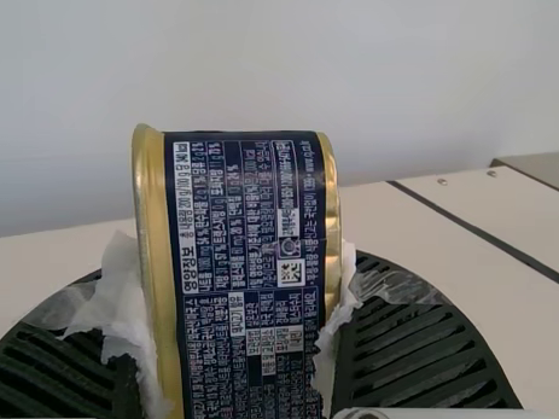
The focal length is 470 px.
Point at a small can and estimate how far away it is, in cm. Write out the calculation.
Pixel: (239, 208)
Opposite edges: (147, 300), (339, 284)
Size in the image = √((339 − 147)² + (300 − 284)²) = 193 px
Actual size ≈ 4.4 cm
Depth = focal length × actual size ÷ size in the image = 470 × 4.4 ÷ 193 = 10.7 cm
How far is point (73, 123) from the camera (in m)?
0.341
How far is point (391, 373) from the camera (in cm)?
8.8
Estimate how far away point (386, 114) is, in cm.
53.8
